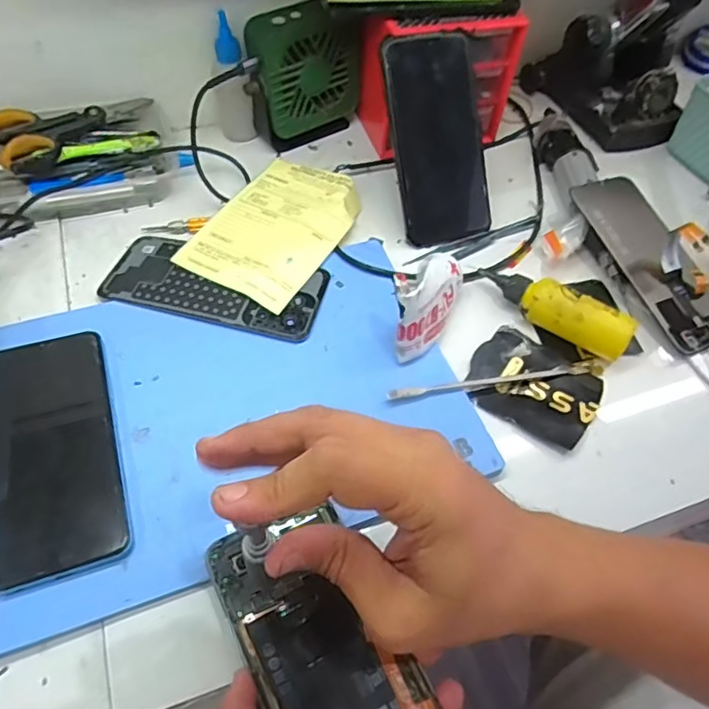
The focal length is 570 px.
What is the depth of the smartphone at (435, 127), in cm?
48.0
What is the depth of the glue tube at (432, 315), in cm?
41.1
